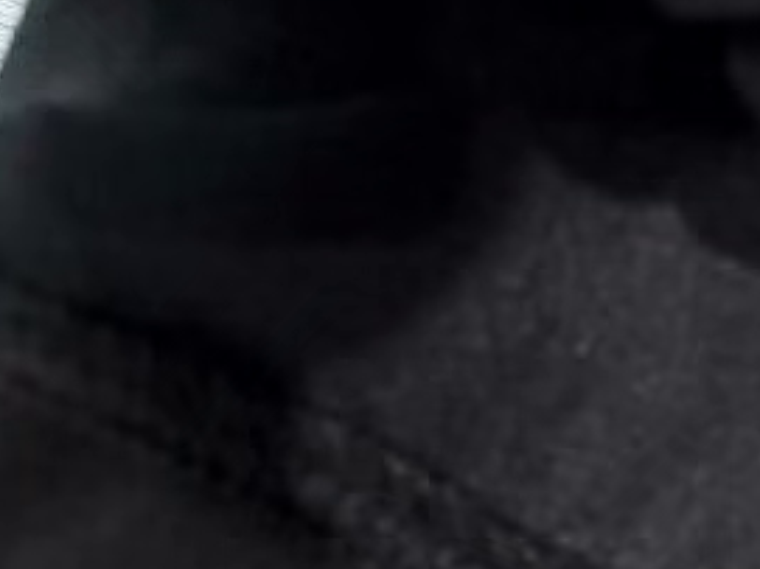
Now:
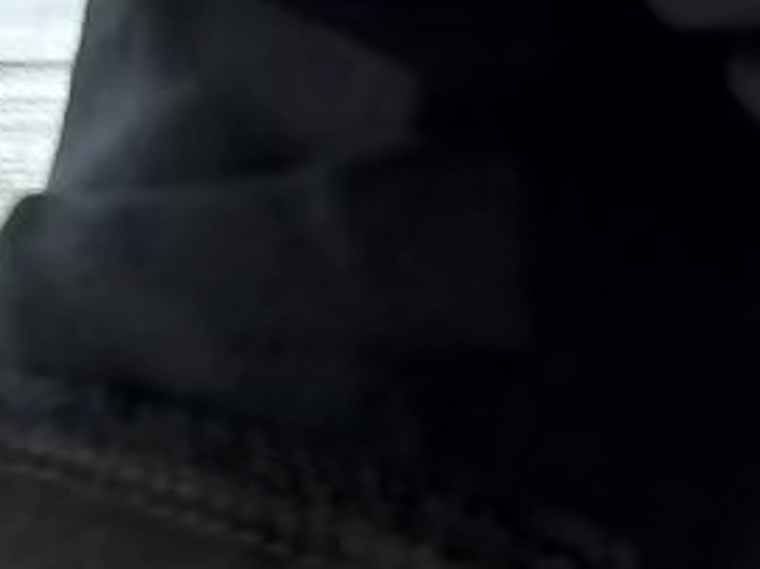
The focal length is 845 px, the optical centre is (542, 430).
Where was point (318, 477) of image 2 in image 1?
moved
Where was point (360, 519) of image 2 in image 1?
moved
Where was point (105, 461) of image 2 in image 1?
on the gripper
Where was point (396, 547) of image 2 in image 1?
moved
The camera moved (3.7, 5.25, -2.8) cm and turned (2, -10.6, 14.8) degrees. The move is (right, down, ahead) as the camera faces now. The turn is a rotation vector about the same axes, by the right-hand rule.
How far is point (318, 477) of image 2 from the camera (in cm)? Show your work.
Match in image 1: it moved, so can't triangulate
Estimated depth ≈ 6.3 cm
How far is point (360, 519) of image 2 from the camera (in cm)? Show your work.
Match in image 1: it moved, so can't triangulate
Estimated depth ≈ 6.3 cm
